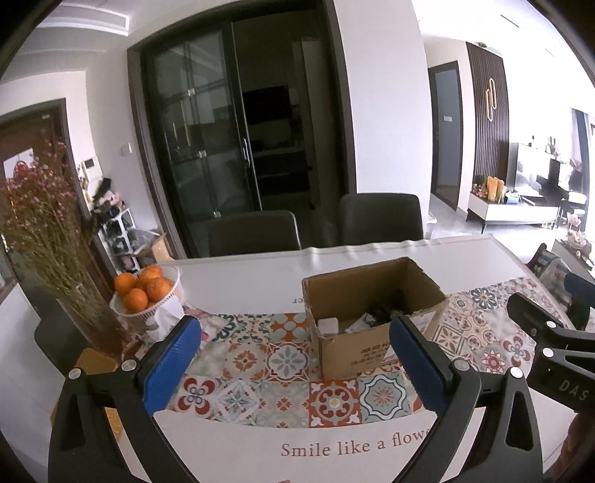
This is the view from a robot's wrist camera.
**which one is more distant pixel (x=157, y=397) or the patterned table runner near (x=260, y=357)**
The patterned table runner near (x=260, y=357)

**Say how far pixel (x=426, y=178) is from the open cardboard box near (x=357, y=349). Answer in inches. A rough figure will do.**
63 in

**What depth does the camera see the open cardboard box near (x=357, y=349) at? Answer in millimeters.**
339 mm

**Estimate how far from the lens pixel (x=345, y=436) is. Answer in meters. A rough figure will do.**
0.29 m

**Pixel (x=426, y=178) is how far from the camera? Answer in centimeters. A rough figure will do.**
145 cm

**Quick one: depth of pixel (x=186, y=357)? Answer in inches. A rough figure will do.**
4 in

